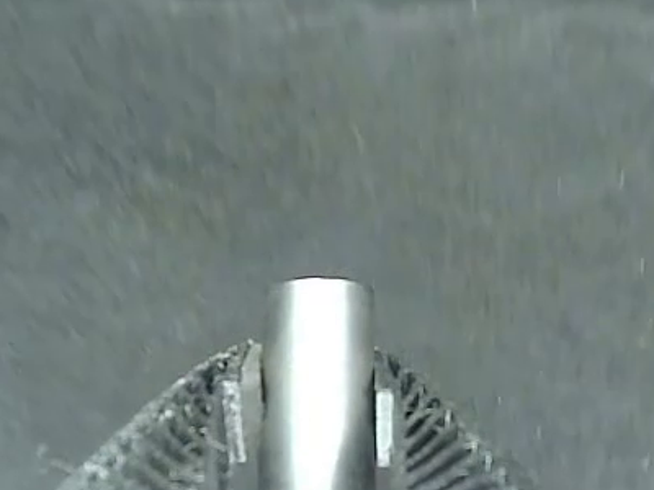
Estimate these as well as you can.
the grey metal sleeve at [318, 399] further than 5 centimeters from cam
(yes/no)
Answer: yes
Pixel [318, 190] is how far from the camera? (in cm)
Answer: 16.9 centimeters
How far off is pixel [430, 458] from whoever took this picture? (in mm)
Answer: 104 millimeters
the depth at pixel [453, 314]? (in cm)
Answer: 17.4 centimeters
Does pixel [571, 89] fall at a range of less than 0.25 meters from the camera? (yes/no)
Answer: yes
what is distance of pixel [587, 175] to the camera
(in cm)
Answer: 16.4 centimeters
